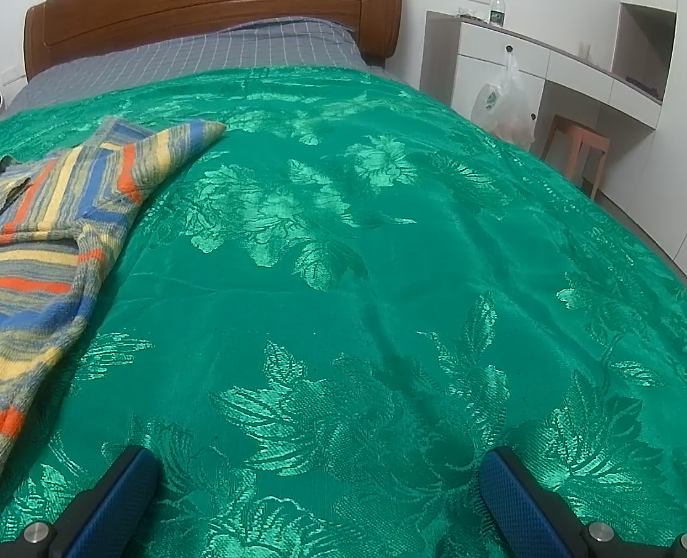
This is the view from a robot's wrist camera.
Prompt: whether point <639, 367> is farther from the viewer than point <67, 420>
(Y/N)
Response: Y

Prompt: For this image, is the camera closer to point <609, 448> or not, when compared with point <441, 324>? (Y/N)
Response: Y

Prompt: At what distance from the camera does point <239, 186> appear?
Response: 23.1 cm

